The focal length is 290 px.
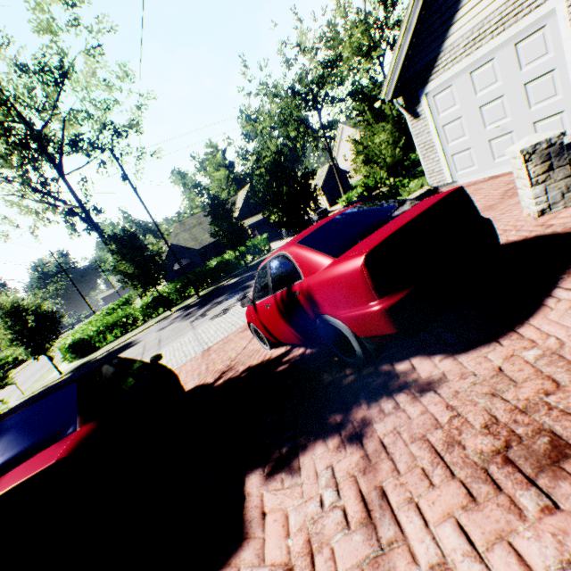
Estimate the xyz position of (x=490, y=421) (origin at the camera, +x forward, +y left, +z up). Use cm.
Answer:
(170, -122, -81)

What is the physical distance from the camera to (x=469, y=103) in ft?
26.3

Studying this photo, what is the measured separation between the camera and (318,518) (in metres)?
1.81

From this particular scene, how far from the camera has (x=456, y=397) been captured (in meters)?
1.99

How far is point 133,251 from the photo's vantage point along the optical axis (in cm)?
2005

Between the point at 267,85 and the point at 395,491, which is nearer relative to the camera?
the point at 395,491

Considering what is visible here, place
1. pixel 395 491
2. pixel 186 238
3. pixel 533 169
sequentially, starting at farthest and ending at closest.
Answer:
pixel 186 238
pixel 533 169
pixel 395 491

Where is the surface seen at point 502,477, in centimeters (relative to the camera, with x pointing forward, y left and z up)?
(142, -108, -95)

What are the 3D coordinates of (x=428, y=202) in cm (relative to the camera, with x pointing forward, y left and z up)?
(277, -139, 80)

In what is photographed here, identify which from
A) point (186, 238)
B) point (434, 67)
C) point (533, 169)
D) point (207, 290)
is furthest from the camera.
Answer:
point (186, 238)

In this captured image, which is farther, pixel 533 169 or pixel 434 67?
pixel 434 67

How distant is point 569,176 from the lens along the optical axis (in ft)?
11.2

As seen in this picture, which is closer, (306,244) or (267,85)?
(306,244)

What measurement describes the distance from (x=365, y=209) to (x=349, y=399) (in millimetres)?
2155

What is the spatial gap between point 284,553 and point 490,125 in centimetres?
1032

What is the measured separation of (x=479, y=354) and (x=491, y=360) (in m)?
0.13

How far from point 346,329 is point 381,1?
43052mm

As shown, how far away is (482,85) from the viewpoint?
24.9 feet

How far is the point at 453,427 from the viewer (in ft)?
5.92

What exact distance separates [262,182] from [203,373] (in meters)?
11.3

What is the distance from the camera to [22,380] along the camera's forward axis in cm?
2741

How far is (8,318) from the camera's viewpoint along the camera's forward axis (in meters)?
18.1

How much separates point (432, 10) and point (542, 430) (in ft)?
34.2
